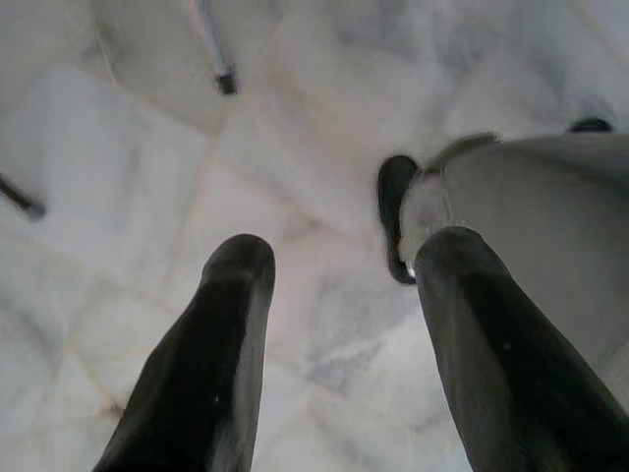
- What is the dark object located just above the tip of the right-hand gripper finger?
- It appears to be a piece of footwear, such as a shoe or sandal.
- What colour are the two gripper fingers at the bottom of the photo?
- The two gripper fingers are black.
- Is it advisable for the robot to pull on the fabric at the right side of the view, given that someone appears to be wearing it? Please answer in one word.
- No
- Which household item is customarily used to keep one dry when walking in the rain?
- An umbrella
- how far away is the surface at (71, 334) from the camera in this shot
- 64.1 centimeters
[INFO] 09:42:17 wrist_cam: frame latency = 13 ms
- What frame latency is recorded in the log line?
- 13 ms
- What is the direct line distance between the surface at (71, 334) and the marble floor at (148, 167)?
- 30.4 centimeters
